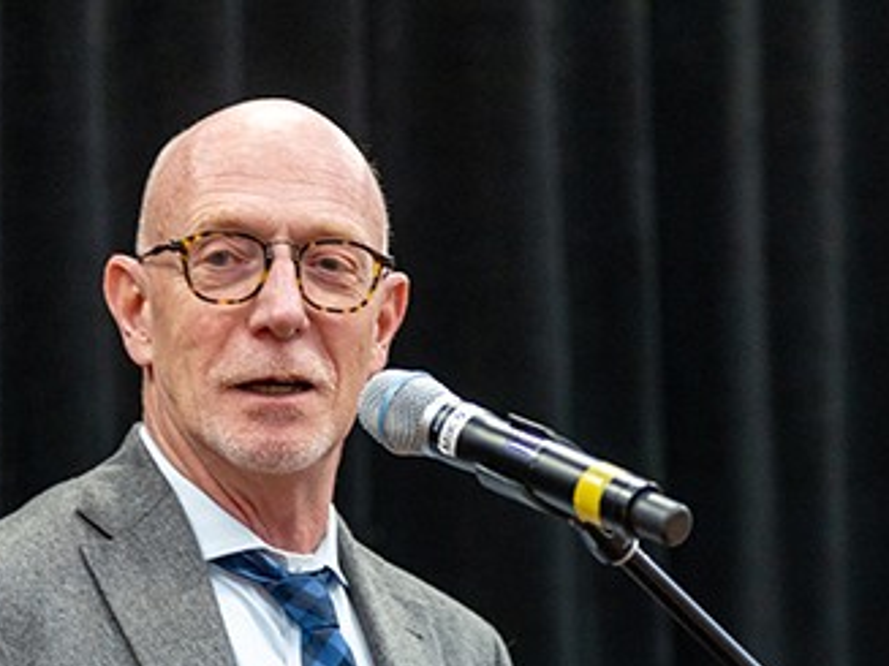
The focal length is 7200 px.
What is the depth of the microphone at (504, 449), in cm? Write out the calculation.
Edge pixels: (362, 392), (685, 542)
Physical size across the line of sight ≈ 18.3 cm
Size in pixels = sqrt((685 - 362)^2 + (542 - 392)^2) = 356 px
Depth = focal length * physical size / size in pixels = 7200 * 18.3 / 356 = 370.1 cm
